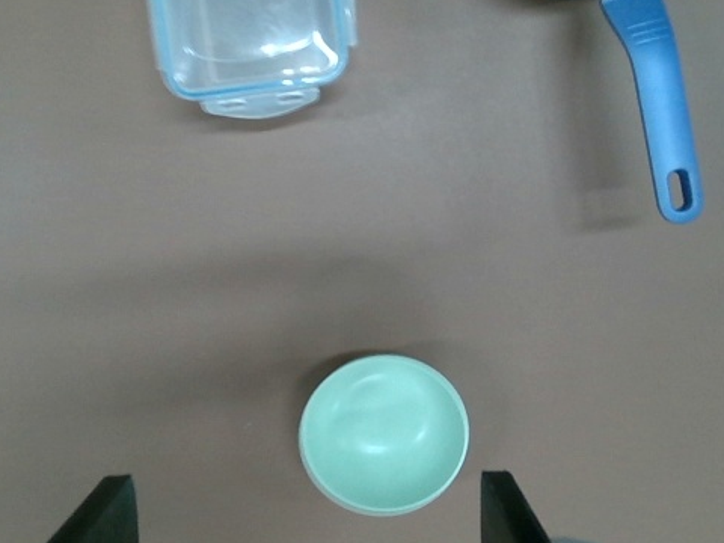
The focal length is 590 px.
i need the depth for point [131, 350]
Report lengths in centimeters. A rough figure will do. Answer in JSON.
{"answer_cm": 50}
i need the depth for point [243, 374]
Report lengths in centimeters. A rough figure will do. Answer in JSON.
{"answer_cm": 51}
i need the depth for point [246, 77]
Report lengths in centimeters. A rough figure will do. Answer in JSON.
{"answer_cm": 43}
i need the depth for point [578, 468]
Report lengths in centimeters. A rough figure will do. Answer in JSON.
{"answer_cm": 53}
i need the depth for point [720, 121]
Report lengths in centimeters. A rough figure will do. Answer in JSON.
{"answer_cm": 48}
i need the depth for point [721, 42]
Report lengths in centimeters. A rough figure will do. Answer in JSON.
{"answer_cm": 47}
